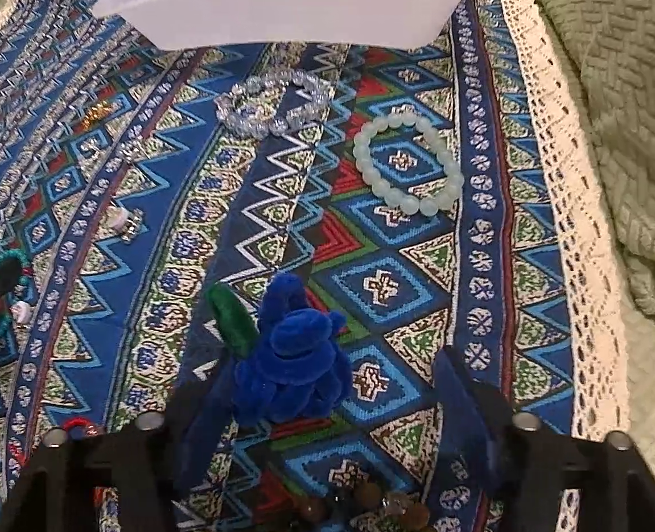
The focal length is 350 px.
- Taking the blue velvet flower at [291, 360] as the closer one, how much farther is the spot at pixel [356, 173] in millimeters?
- around 68 mm
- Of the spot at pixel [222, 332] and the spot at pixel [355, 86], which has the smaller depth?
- the spot at pixel [222, 332]
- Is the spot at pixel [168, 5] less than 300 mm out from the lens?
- yes
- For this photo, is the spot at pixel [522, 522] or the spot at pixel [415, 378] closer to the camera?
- the spot at pixel [522, 522]
